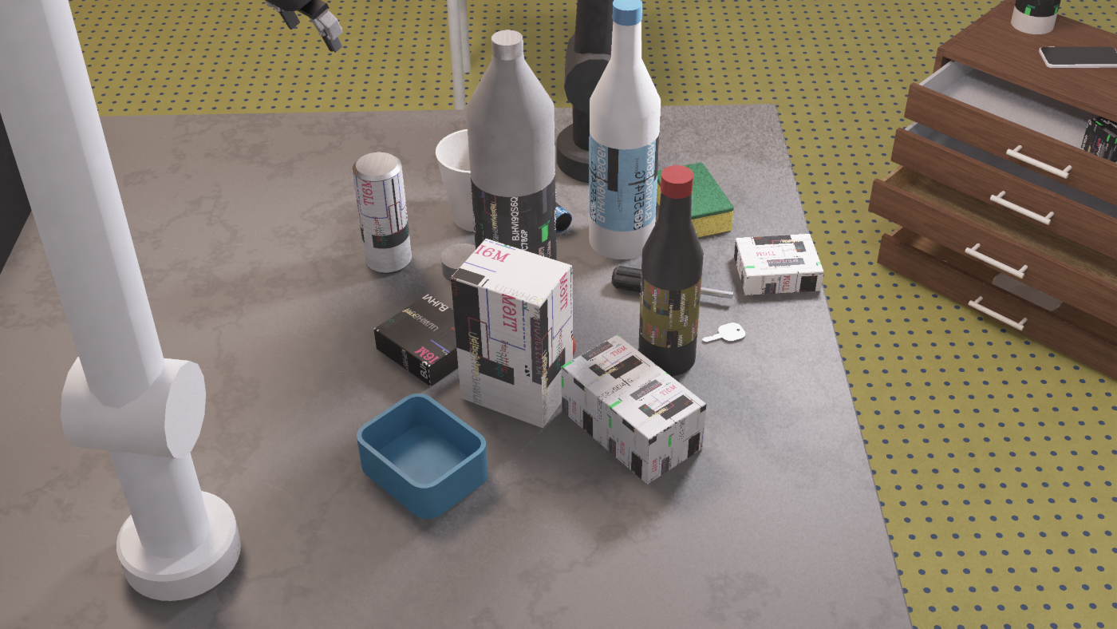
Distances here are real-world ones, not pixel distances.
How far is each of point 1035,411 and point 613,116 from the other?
1.57m

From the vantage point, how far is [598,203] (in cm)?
145.4

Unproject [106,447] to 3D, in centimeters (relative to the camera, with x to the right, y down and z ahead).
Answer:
(-35.7, 10.5, 103.2)

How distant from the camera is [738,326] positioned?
139.6 cm

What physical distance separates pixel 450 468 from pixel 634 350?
21.3 cm

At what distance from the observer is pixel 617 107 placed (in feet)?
4.48

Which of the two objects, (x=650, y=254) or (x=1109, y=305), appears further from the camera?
(x=1109, y=305)

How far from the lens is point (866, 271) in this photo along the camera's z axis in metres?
2.94

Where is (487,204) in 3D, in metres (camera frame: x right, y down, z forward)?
(-0.072, -0.112, 1.336)

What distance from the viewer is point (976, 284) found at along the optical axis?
277.2 centimetres

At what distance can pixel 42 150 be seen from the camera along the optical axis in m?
0.86

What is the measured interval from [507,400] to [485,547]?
0.554ft

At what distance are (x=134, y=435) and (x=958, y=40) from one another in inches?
85.95

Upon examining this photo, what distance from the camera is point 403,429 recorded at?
127.8 cm

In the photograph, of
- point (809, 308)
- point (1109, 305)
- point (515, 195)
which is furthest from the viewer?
point (1109, 305)

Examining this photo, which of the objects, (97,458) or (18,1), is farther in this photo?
(97,458)

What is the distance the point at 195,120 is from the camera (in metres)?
1.73
